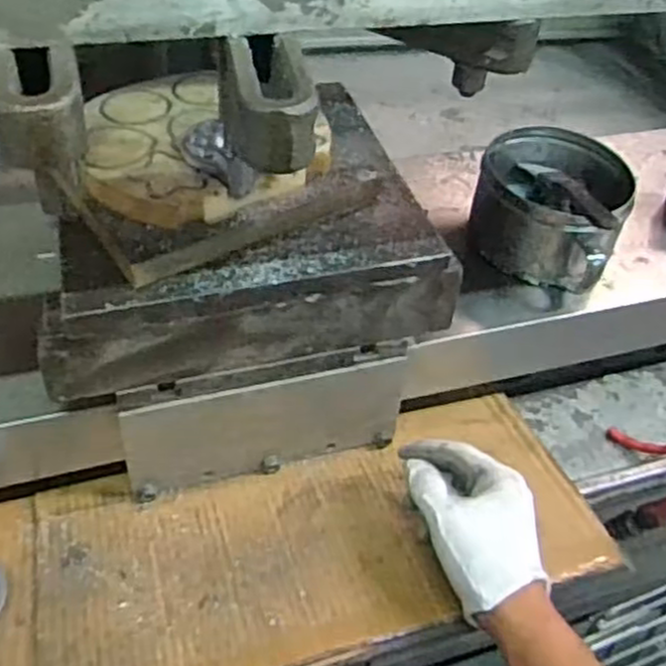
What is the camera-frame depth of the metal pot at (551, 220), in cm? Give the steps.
Edge pixels: (566, 129), (533, 286)
Actual size parallel to the image plane ≈ 14.9 cm
Size in the image = sqrt((566 - 533)^2 + (286 - 129)^2) = 160 px
Focal length ≈ 760 px
Distance from the camera = focal length * actual size / size in the image = 760 * 14.9 / 160 = 70.8 cm
